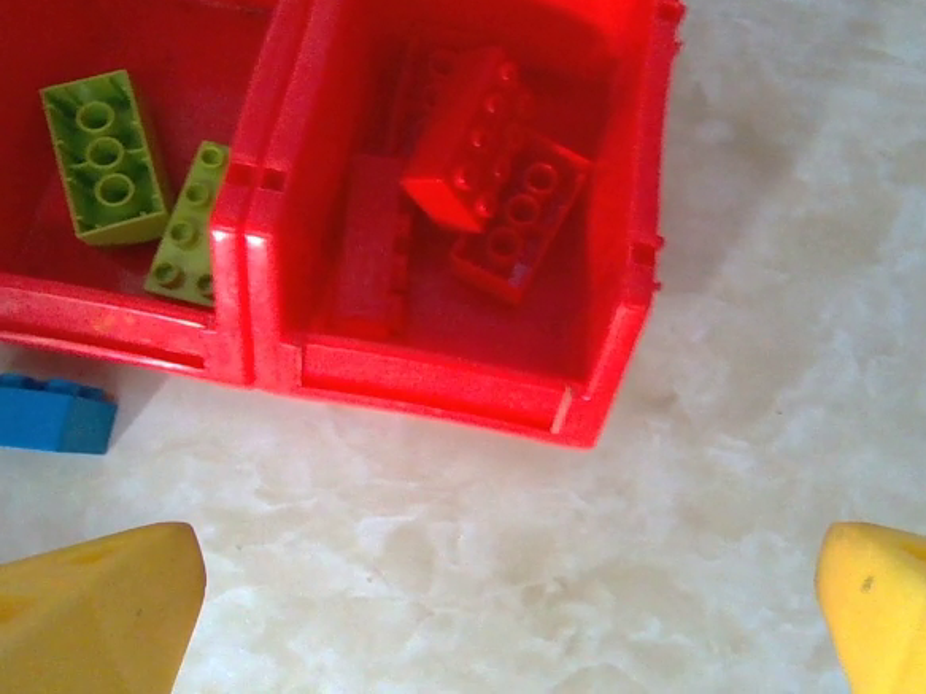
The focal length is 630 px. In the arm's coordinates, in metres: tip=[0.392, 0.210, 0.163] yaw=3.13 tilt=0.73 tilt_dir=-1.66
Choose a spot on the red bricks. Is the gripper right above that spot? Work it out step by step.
Red bricks: at (490, 200)
Going straight down, the gripper lands at: (481, 519)
Offset right in the picture ≈ 0.001 m
Offset up in the picture ≈ 0.113 m
Picture right, in the arm's axes = (cos(yaw), sin(yaw)) = (cos(3.13), sin(3.13)) = (-1.000, 0.012)
Picture up, in the arm's axes = (-sin(yaw), cos(yaw)) = (-0.012, -1.000)
Move = offset right * picture right + offset up * picture up = 0.001 * (-1.000, 0.012) + 0.113 * (-0.012, -1.000) = (-0.002, -0.113) m
Goal = tip + move = (0.392, 0.210) + (-0.002, -0.113) = (0.390, 0.097) m
Length of the move = sqrt((-0.002)^2 + (-0.113)^2) = 0.113 m
Lined up (within 0.02 m)? 0.113 >= 0.02, so no
